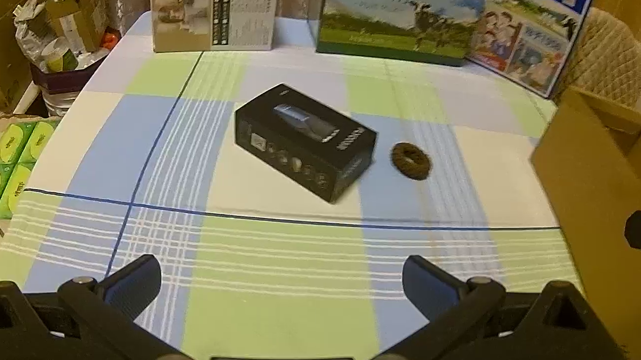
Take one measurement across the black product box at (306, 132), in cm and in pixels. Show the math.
Actual size ≈ 8.7 cm
Opposite edges: (281, 173), (324, 104)
Apparent size = √((324 − 281)² + (173 − 104)²) = 81 px
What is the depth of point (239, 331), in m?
0.255
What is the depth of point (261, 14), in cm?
50.4
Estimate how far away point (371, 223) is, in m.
0.340
